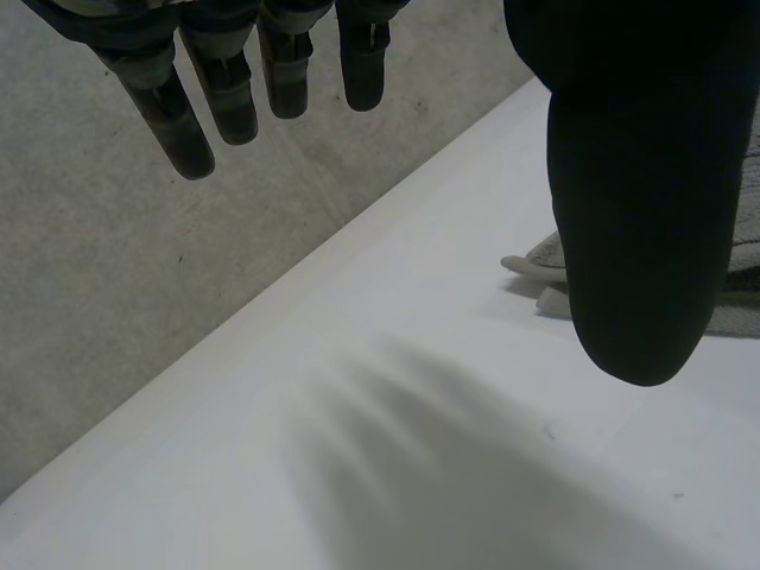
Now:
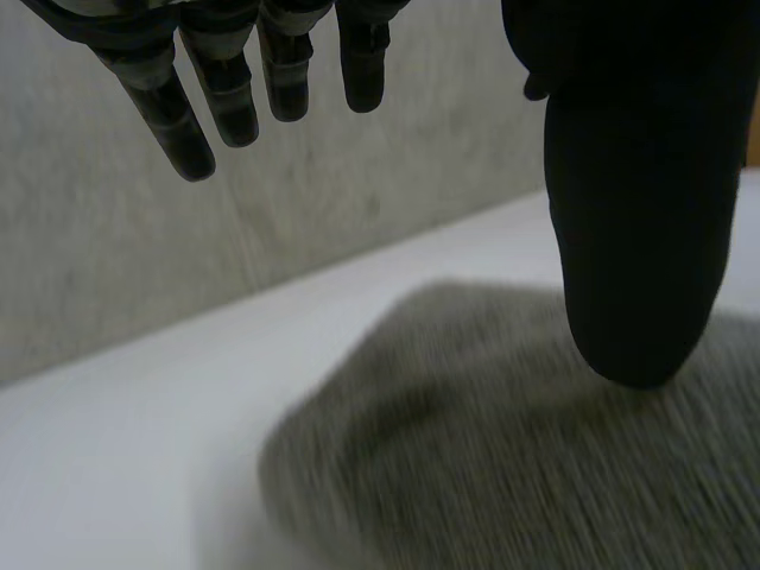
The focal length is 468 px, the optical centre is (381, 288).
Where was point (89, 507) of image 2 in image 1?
[339, 386]
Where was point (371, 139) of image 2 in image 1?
[401, 42]
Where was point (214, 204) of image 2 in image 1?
[280, 150]
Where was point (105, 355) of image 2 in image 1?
[235, 316]
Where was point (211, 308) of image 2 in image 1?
[308, 250]
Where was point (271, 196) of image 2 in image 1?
[328, 127]
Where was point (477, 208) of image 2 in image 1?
[518, 83]
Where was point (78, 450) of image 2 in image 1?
[284, 367]
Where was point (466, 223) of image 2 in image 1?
[514, 100]
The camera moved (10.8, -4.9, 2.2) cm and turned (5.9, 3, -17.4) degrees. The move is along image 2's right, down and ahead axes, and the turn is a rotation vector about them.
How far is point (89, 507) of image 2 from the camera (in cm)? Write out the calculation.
Match in image 1: (339, 386)
Lens distortion: small
Without the rotation = (339, 386) rotated by (-5.9, -3, 17.4) degrees = (277, 416)
Shift in x = 277 - 89 = 188 px
Pixels from centre = 277 - 381 = -104 px
Depth = (focal length * move right - pixels from centre * move ahead) / shift = (468 * 10.8 - (-104) * 2.2) / 188 = (5054.4 - (-228.8)) / 188 = 5283.2 / 188 = 28.1 cm
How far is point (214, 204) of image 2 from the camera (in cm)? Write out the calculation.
Match in image 1: (280, 150)
Lens distortion: small
Without the rotation = (280, 150) rotated by (-5.9, -3, 17.4) degrees = (296, 172)
Shift in x = 296 - 214 = 82 px
Pixels from centre = 296 - 381 = -85 px
Depth = (focal length * move right - pixels from centre * move ahead) / shift = (468 * 10.8 - (-85) * 2.2) / 82 = (5054.4 - (-187)) / 82 = 5241.4 / 82 = 63.9 cm
